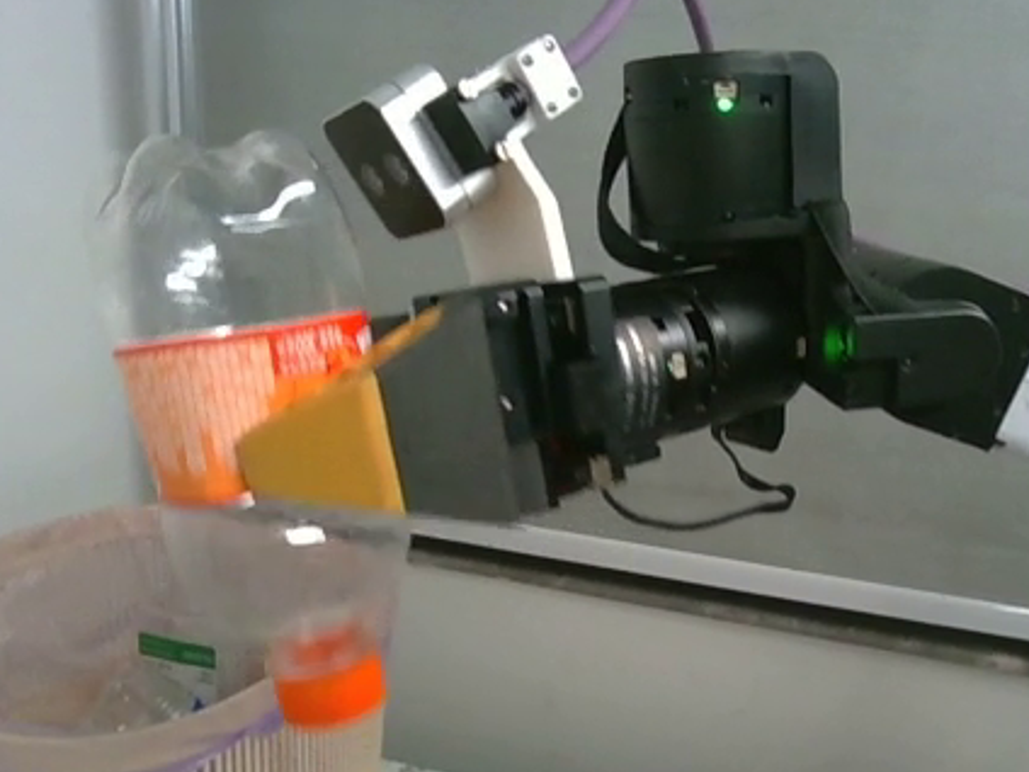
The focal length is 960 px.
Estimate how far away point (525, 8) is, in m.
0.773
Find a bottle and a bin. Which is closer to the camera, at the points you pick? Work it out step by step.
Bottle: at (231, 258), depth ≈ 23.8 cm
Bin: at (10, 656), depth ≈ 57.5 cm
Comparison: 23.8 < 57.5
Closer: bottle
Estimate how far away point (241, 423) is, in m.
0.239
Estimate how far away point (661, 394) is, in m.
0.304
